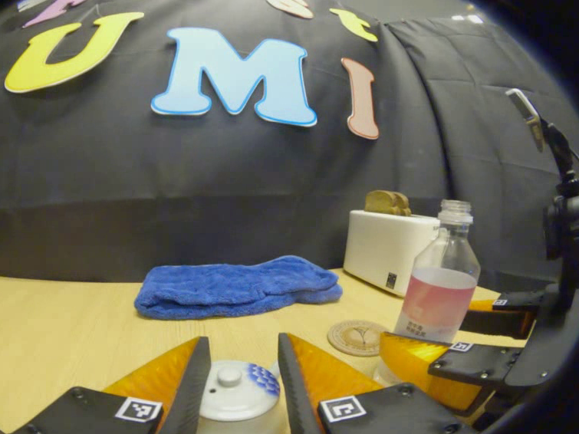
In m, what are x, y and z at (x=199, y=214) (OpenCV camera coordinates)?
(-0.177, -0.008, 0.463)

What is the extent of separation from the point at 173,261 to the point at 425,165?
0.82 m

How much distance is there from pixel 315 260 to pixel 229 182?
30.2cm

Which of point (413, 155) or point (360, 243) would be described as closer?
point (360, 243)

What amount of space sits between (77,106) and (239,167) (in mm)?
394

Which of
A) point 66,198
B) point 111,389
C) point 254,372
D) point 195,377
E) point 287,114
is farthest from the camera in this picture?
point 287,114

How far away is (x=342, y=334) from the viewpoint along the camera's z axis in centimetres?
28.3

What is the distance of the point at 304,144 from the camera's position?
562 mm

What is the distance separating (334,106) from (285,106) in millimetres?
160

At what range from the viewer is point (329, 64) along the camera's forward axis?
60.0 cm

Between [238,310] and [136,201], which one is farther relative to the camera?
[136,201]

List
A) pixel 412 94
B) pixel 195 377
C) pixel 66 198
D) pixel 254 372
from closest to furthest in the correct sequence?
pixel 195 377
pixel 254 372
pixel 66 198
pixel 412 94

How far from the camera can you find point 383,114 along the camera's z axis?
2.325 feet

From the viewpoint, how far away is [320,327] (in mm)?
311

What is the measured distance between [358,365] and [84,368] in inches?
11.74

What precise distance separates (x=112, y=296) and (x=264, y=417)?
0.38 meters

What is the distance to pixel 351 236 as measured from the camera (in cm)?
57.1

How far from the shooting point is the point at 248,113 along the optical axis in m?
0.49

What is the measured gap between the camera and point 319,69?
58.3cm

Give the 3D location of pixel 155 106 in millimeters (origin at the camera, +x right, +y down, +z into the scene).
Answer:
(-257, -266, 397)

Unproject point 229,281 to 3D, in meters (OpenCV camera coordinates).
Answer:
(-0.100, 0.126, 0.397)

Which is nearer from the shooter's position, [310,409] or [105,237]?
[310,409]

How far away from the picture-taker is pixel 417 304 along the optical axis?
0.531 feet
